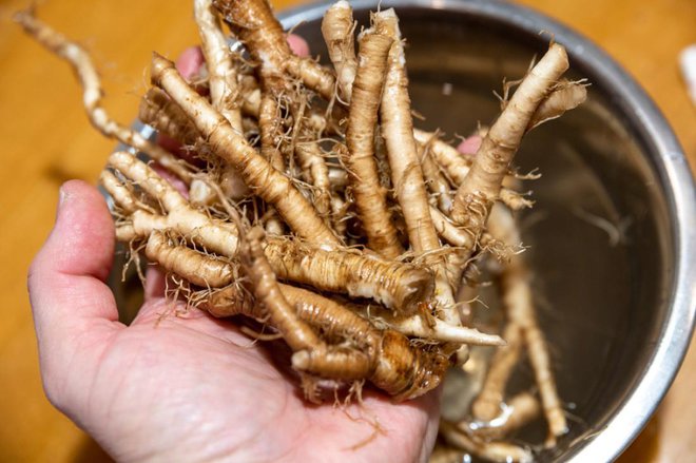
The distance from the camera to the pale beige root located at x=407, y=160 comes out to 29.6 centimeters.
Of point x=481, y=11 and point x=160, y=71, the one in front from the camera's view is point x=160, y=71.
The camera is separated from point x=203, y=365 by 27.1 centimeters.
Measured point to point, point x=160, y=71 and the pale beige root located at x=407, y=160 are 8.4 centimeters apart.
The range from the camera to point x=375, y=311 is 29.1 centimeters.
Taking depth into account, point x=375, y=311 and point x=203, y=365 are 5.6 centimeters apart.
